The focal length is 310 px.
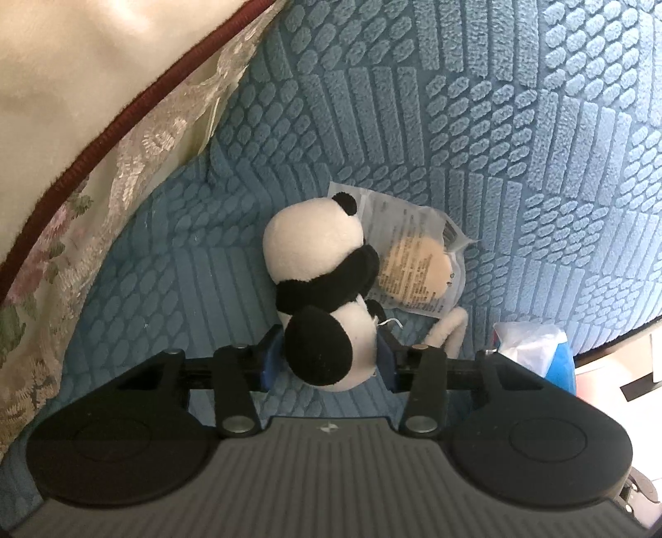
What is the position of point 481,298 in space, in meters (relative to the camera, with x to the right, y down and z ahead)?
(0.119, 0.028, 0.226)

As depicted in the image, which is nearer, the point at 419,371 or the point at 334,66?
the point at 419,371

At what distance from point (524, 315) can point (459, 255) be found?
86 mm

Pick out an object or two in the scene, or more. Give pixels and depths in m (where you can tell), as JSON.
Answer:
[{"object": "panda plush", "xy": [318, 265], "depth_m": 0.147}, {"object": "embroidered cushion", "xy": [83, 123], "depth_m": 0.051}, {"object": "clear packet", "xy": [413, 257]}, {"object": "blue textured chair seat", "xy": [173, 265], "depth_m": 0.152}]

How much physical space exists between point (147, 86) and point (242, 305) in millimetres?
126

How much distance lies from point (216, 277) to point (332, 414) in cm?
10.5

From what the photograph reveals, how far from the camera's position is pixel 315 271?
0.484 ft

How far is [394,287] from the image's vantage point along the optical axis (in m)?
0.21

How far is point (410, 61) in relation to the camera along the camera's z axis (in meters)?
0.12

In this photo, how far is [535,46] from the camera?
0.09 m

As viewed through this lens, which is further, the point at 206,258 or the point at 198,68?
the point at 206,258

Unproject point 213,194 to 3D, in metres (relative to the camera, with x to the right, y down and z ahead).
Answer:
(-0.071, -0.041, 0.174)

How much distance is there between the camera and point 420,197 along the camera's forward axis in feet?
0.61

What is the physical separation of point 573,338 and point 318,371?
235 mm

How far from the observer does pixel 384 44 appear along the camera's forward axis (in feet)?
0.36

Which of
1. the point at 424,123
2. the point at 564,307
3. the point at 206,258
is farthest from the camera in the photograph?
the point at 564,307

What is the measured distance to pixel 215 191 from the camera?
0.17 m

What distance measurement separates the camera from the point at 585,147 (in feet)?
0.37
